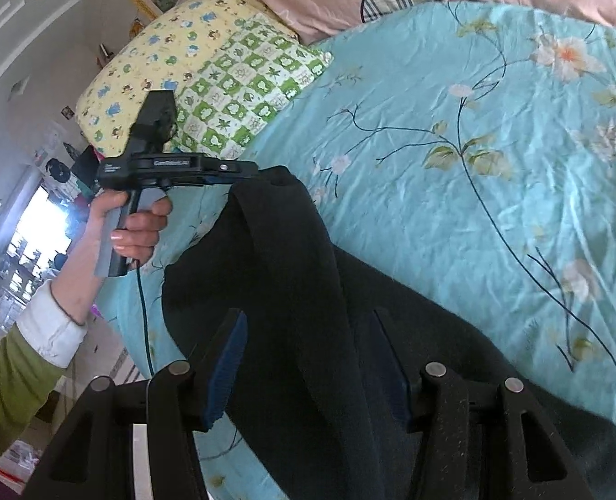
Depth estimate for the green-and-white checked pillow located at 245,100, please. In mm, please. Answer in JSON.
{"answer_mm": 469}
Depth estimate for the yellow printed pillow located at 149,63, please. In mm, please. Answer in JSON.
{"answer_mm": 461}
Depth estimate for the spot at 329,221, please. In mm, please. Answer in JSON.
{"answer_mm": 266}
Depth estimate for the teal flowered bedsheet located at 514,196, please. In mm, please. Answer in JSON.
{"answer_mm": 166}
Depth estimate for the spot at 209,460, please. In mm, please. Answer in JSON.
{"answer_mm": 187}
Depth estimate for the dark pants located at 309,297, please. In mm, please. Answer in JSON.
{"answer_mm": 189}
